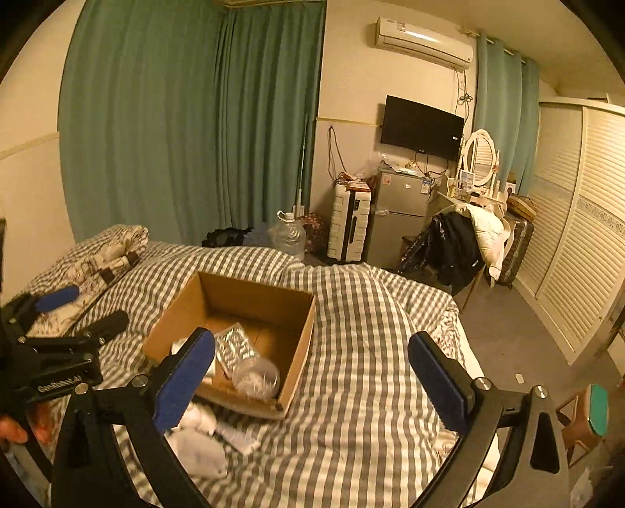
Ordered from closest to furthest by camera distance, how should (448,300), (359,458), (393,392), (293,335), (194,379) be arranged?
(194,379)
(359,458)
(393,392)
(293,335)
(448,300)

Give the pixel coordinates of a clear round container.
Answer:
[256,378]

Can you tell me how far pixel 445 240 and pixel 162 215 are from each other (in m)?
1.707

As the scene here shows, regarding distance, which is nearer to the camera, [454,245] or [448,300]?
[448,300]

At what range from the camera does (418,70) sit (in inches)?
56.76

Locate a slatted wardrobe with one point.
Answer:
[578, 235]

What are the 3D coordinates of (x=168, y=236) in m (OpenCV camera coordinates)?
(-1.018, -0.182, 1.493)

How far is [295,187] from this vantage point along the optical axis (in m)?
2.179

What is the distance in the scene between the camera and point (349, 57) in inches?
58.92

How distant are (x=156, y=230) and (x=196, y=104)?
1.056m

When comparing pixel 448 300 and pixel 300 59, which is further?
pixel 300 59

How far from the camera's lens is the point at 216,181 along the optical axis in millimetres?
2117

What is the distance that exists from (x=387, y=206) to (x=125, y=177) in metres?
1.764

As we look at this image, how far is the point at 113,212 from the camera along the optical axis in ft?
3.039

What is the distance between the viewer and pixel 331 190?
6.894ft

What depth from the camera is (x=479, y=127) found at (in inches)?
60.37

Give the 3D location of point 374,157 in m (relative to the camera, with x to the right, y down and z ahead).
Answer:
(0.534, -0.905, 1.894)

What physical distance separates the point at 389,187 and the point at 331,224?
0.519m

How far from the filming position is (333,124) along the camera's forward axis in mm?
1824
